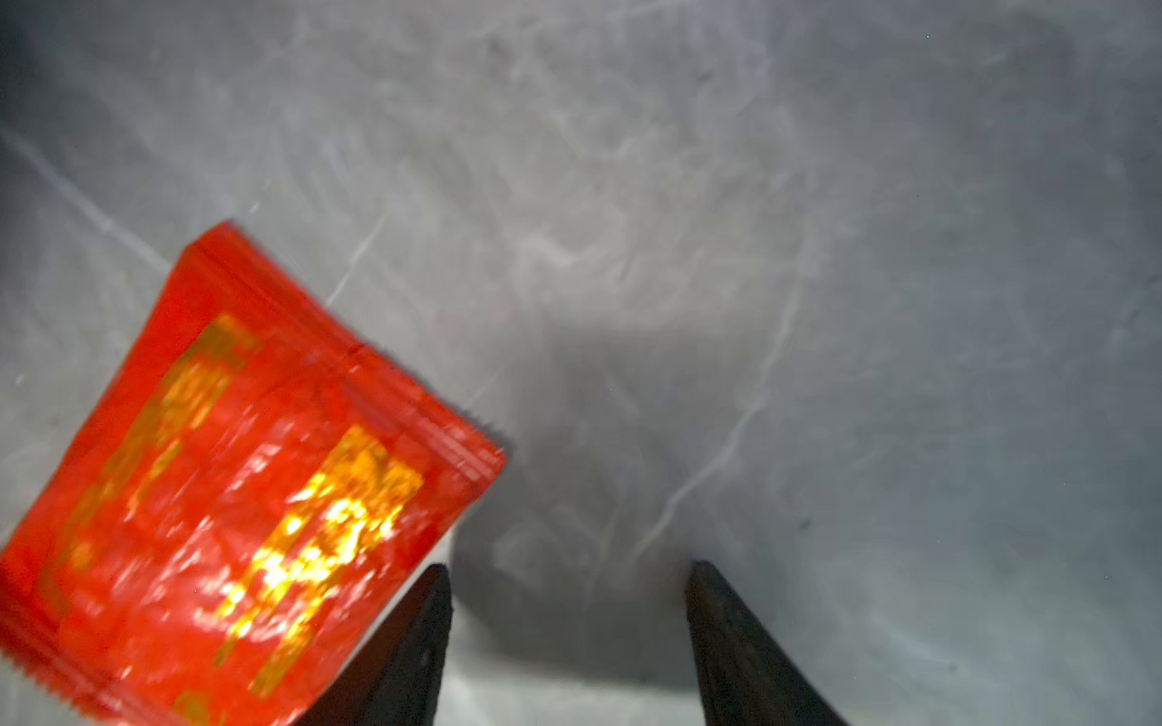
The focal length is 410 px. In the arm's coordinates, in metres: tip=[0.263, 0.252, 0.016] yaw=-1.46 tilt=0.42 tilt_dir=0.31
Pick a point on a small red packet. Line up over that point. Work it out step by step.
Small red packet: at (264, 477)
Going straight down, the gripper lands at: (564, 573)
Error right in the picture ≈ -0.065 m
Error up in the picture ≈ 0.025 m
Picture right, in the arm's axes = (cos(yaw), sin(yaw)) = (cos(-1.46), sin(-1.46)) = (0.111, -0.994)
Picture up, in the arm's axes = (-sin(yaw), cos(yaw)) = (0.994, 0.111)
Move = error right × picture right + error up × picture up = -0.065 × (0.111, -0.994) + 0.025 × (0.994, 0.111) = (0.018, 0.067) m
New position = tip + move = (0.263, 0.252) + (0.018, 0.067) = (0.281, 0.319) m
Length of the move = √(0.018² + 0.067²) = 0.069 m
Lined up before the move (within 0.02 m)? 0.069 ≥ 0.02, so no
